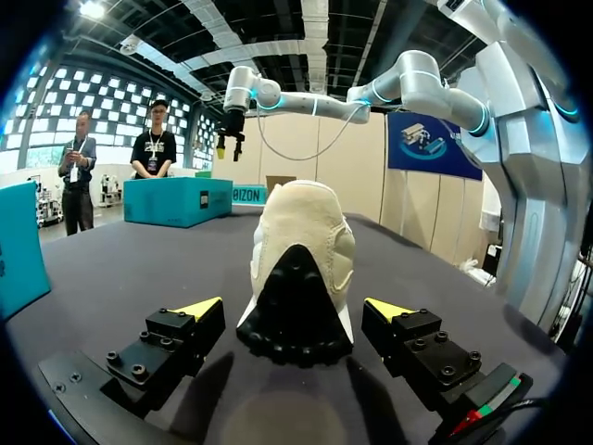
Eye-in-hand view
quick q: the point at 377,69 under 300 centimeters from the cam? no
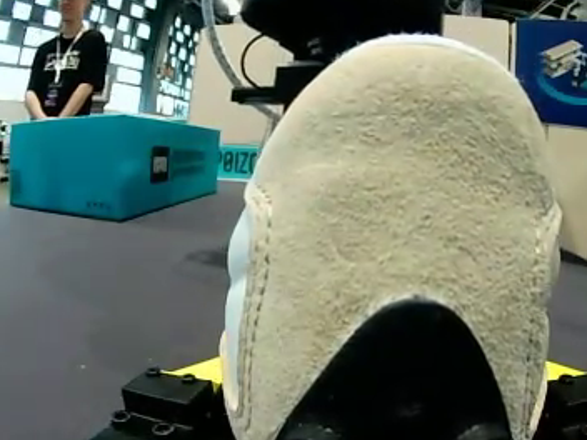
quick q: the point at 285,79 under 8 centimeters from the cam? no
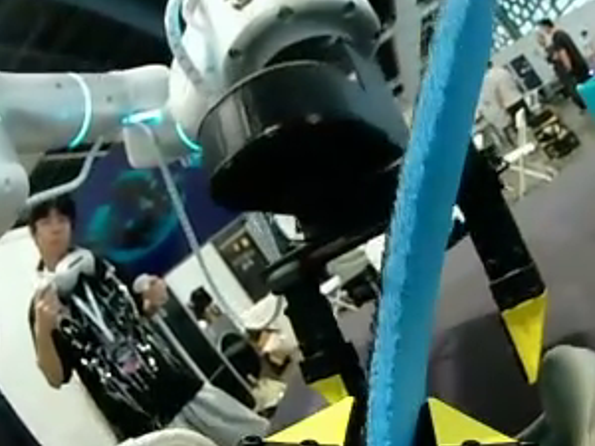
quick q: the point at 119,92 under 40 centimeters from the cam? no
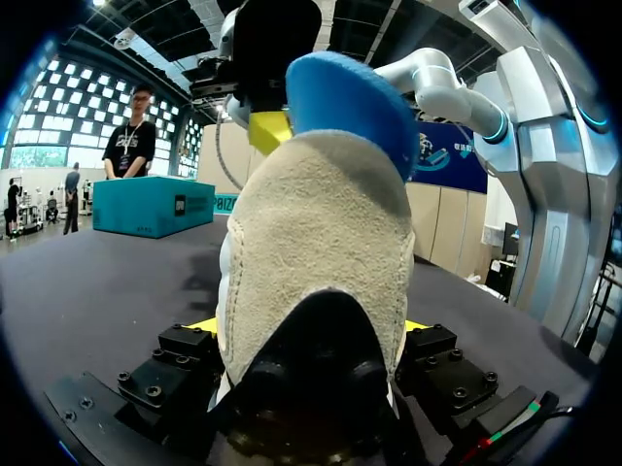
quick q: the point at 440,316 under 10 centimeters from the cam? no
